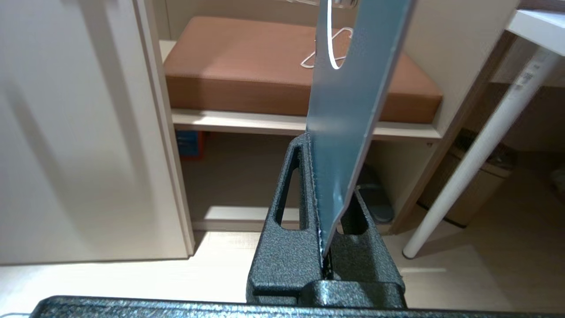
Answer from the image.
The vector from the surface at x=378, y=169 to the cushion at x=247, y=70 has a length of 25 in.
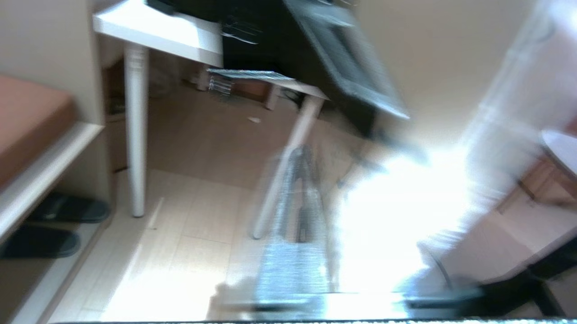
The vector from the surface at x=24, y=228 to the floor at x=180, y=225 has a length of 18 in.
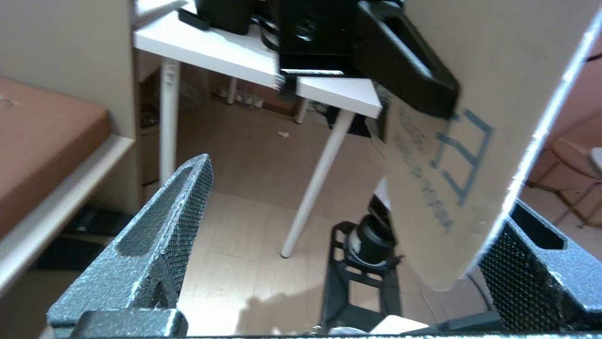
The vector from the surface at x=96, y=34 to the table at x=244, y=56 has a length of 13 in.
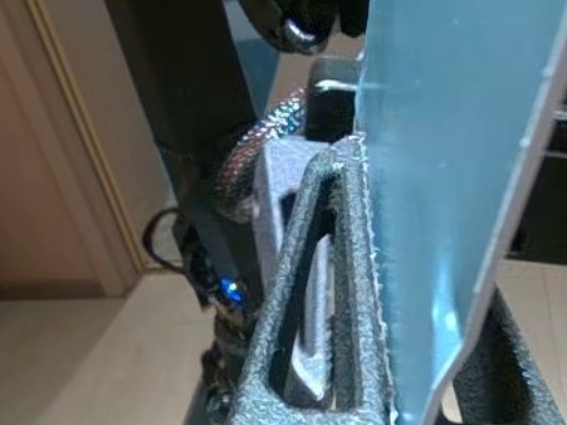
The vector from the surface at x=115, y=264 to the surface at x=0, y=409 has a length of 13 in.
